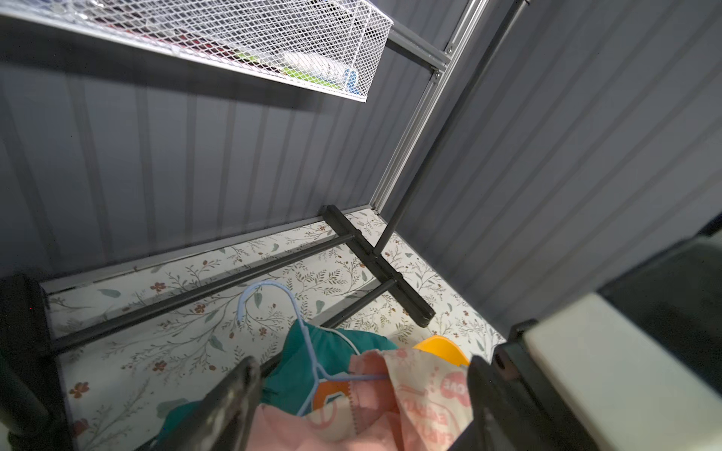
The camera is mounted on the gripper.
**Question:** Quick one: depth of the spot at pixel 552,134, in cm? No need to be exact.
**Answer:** 58 cm

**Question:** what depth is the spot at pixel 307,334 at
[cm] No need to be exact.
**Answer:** 32 cm

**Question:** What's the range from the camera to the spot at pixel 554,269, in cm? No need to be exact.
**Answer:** 62 cm

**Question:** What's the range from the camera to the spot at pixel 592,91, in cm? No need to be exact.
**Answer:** 52 cm

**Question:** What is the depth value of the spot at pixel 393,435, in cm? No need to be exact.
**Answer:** 21 cm

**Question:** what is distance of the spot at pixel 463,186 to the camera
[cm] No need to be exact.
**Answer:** 73 cm

